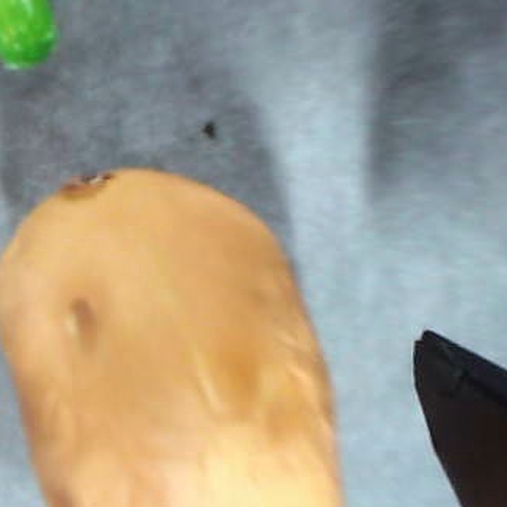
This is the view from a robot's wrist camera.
The side-to-side move that centers the gripper on the potato is 0.4 centimeters to the left.
To be aimed dead at the potato, I should move in my camera view up.
